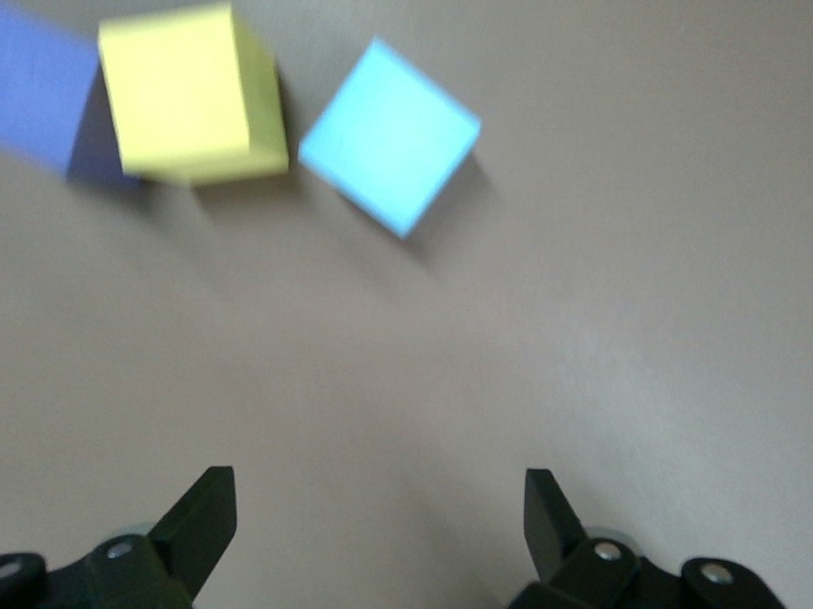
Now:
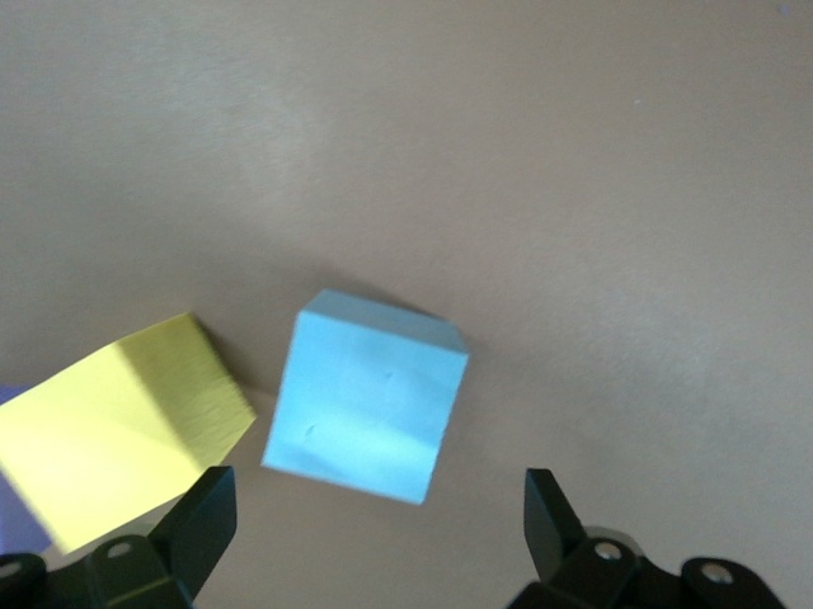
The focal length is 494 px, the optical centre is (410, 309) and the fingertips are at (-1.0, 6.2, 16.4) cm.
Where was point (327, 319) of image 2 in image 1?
[389, 61]
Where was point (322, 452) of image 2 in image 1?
[344, 159]
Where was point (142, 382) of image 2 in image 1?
[238, 58]
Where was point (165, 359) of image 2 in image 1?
[251, 67]
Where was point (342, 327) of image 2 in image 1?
[396, 71]
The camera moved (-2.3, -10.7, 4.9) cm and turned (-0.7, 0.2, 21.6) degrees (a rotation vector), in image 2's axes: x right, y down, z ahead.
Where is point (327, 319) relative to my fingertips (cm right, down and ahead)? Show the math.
Same point in image 1: (389, 61)
Lens distortion: small
Corrected for the turn = (389, 61) rotated by (0.7, -0.2, -21.6) degrees = (296, 79)
Parallax in y = 79 - 319 = -240 px
Pixels from centre = 79 - 309 = -230 px
Depth = (focal length · move down - pixels from centre · move ahead) / parallax = (494 · (-10.7) - (-230) · 4.9) / (-240) = (-5285.8 - (-1127)) / (-240) = -4158.8 / (-240) = 17.3 cm
Right of the camera = (x - centre x) · depth / focal length = (327 - 410) · 17.3 / 494 = -2.9 cm
Down from the camera = (y - centre y) · depth / focal length = (319 - 309) · 17.3 / 494 = 0.4 cm
Offset = (right, down, depth) - fingertips = (-2.9, 0.4, 17.3) - (-1.0, 6.2, 16.4) = (-1.9, -5.8, 0.9) cm
Between the fingers? no
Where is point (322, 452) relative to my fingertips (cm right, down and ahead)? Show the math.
Same point in image 1: (344, 159)
Lens distortion: small
Corrected for the turn = (344, 159) rotated by (0.7, -0.2, -21.6) degrees = (290, 188)
Parallax in y = 188 - 452 = -264 px
Pixels from centre = 188 - 309 = -121 px
Depth = (focal length · move down - pixels from centre · move ahead) / parallax = (494 · (-10.7) - (-121) · 4.9) / (-264) = (-5285.8 - (-592.9)) / (-264) = -4692.9 / (-264) = 17.8 cm
Right of the camera = (x - centre x) · depth / focal length = (322 - 410) · 17.8 / 494 = -3.2 cm
Down from the camera = (y - centre y) · depth / focal length = (452 - 309) · 17.8 / 494 = 5.2 cm
Offset = (right, down, depth) - fingertips = (-3.2, 5.2, 17.8) - (-1.0, 6.2, 16.4) = (-2.2, -1.0, 1.4) cm
Between the fingers? maybe
